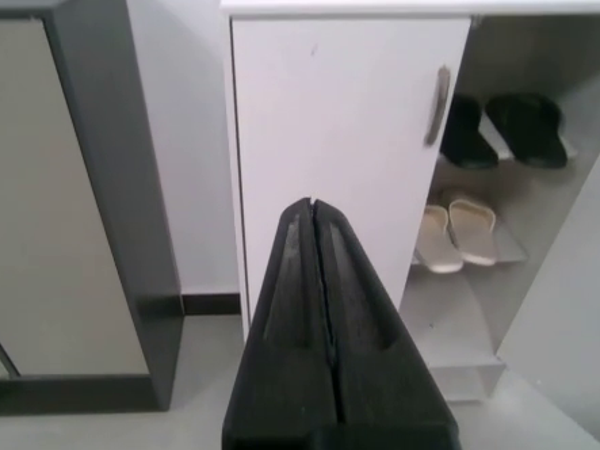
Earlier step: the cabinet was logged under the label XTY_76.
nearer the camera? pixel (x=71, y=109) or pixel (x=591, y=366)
pixel (x=71, y=109)
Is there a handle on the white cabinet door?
Yes, the white cabinet door has a handle.
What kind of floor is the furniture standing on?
The furniture is standing on a smooth, light grey floor.
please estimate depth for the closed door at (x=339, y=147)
about 53.6 cm
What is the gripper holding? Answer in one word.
Nothing
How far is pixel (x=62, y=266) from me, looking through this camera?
about 61.4 cm
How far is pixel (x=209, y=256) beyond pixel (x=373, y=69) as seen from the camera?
about 49.0 cm
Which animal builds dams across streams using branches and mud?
Beavers build dams across streams using branches and mud.
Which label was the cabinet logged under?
The cabinet was logged under the label XTY_76.
